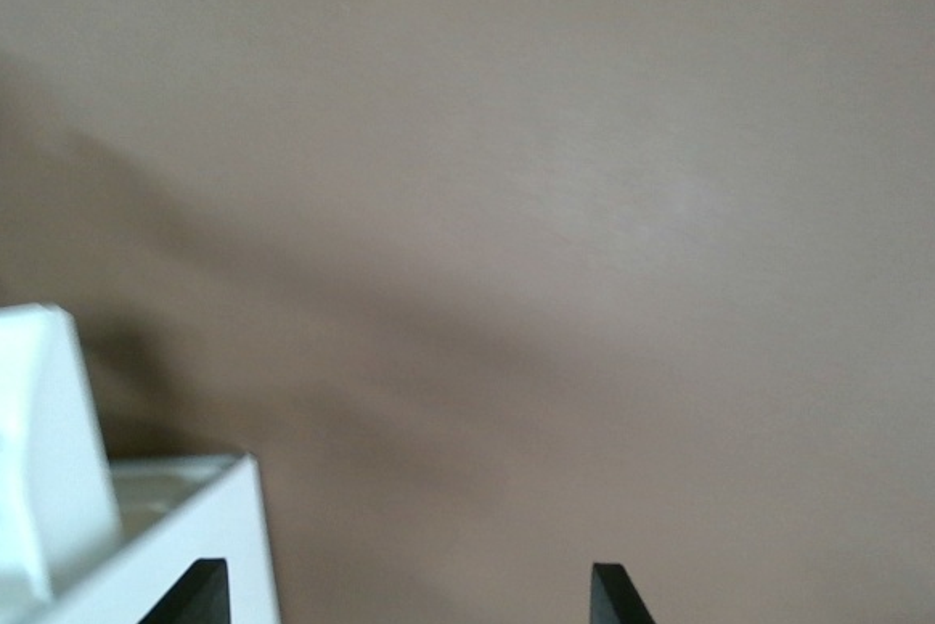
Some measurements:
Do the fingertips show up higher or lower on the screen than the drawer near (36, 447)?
lower
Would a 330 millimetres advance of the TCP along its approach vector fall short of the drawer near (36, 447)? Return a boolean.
false
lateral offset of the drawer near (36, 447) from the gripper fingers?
19.7 centimetres to the left
